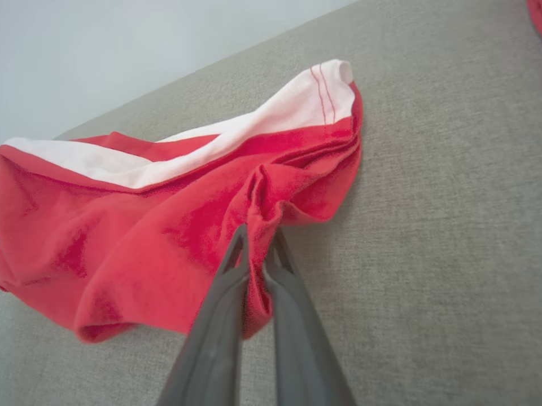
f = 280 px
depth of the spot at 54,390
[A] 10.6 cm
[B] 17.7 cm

B

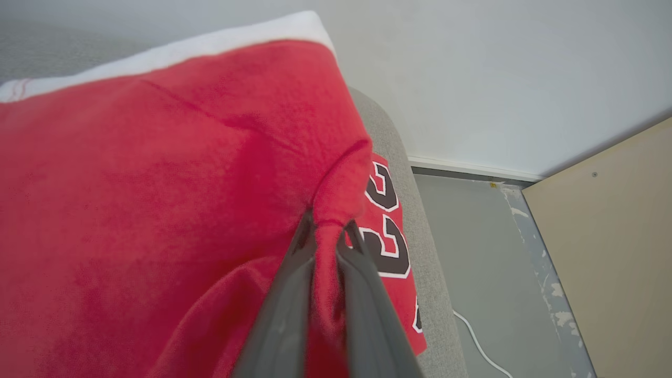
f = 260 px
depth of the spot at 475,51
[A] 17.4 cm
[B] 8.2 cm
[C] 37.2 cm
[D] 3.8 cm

C

